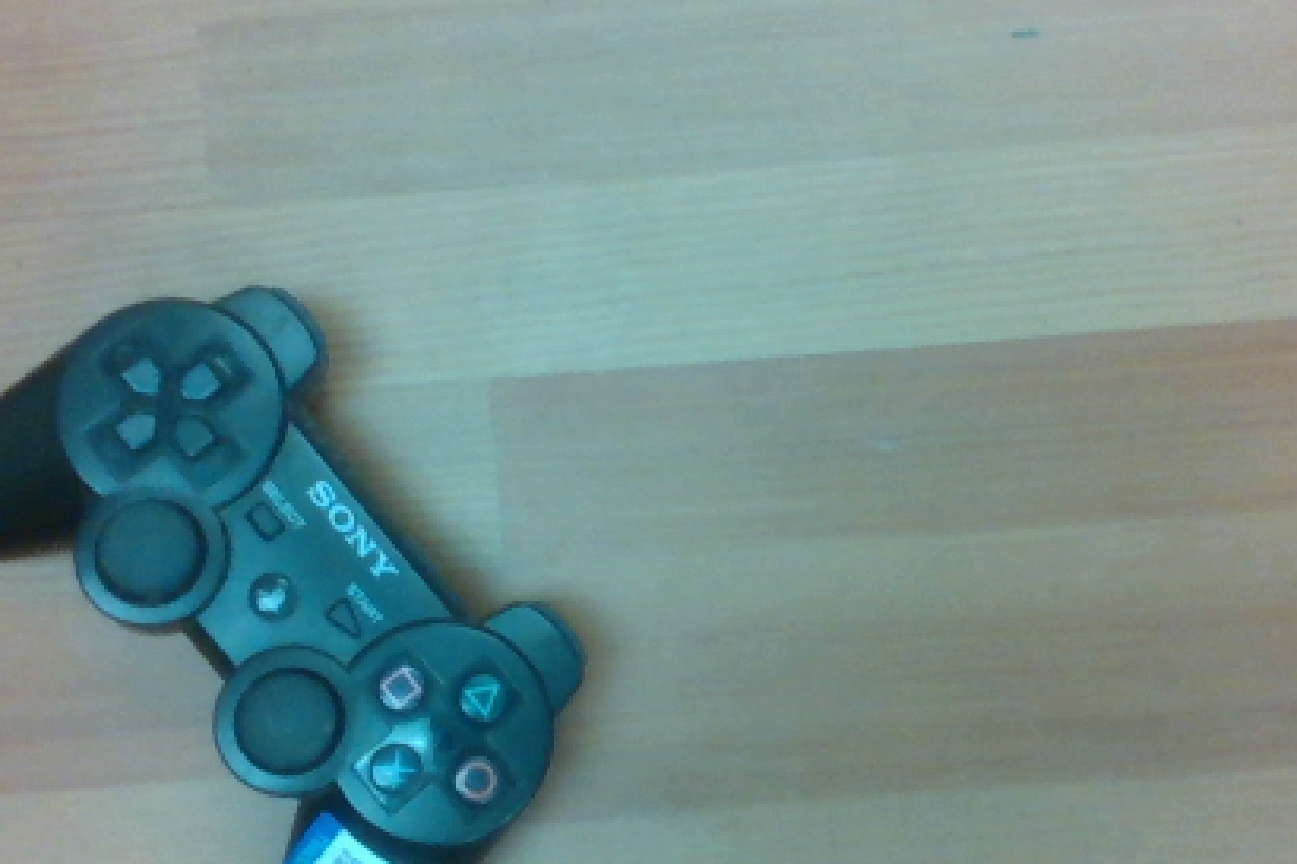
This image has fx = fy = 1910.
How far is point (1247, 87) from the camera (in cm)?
44.2
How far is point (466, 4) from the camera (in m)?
0.45
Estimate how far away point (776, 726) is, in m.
0.44
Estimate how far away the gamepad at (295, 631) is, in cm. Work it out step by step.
Real size ~ 13.9 cm
Endpoints: (64, 350), (480, 856)
Size in the image = sqrt((480 - 64)**2 + (856 - 350)**2) = 655 px
Distance from the camera = focal length * real size / size in the image = 1910 * 13.9 / 655 = 40.5 cm
